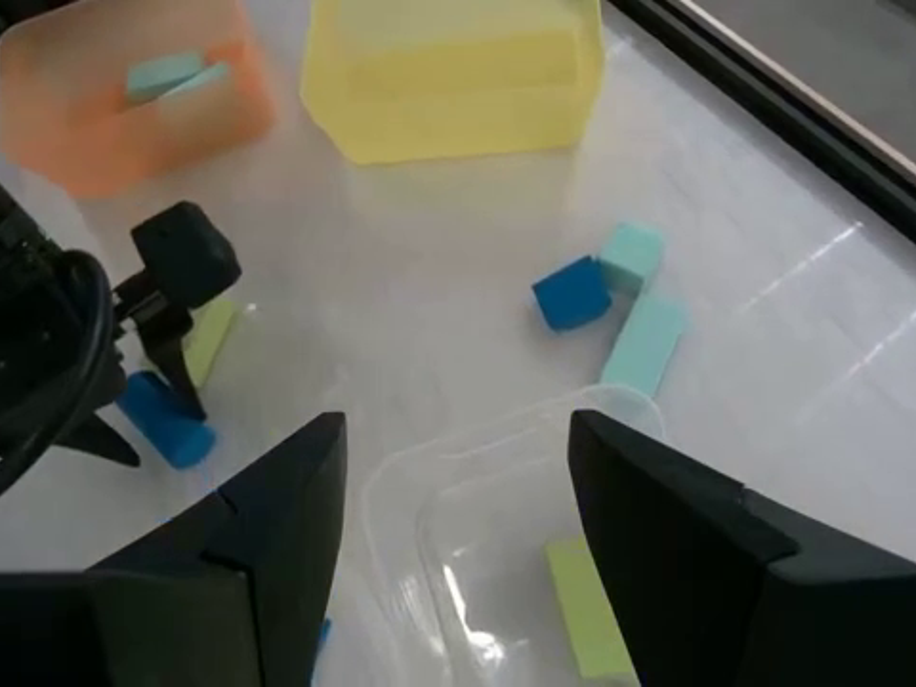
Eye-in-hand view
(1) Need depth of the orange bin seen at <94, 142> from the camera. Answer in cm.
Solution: Around 42.9 centimetres.
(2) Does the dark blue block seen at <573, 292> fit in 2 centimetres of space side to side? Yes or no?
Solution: No.
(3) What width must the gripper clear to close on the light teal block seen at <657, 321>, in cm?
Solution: Around 3.0 centimetres.
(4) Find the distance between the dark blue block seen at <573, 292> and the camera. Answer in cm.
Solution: Around 35.7 centimetres.
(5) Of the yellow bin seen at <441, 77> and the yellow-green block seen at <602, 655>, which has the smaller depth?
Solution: The yellow-green block.
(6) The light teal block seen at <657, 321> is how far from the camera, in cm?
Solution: Around 35.0 centimetres.
